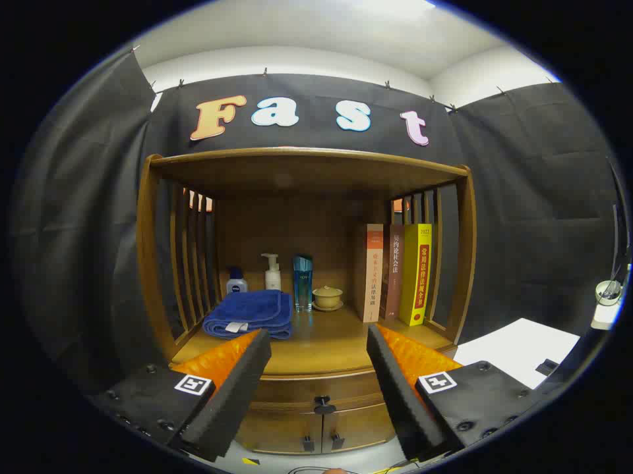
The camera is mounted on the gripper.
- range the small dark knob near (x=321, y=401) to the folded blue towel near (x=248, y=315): 26 centimeters
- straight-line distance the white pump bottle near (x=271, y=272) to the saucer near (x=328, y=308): 20 centimeters
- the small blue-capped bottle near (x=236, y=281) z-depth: 58 centimeters
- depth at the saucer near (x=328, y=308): 58 centimeters
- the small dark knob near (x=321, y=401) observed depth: 28 centimeters
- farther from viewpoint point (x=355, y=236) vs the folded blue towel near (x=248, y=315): Point (x=355, y=236)
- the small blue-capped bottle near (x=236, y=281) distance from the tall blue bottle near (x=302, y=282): 19 centimeters
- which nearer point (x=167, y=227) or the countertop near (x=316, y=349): The countertop near (x=316, y=349)
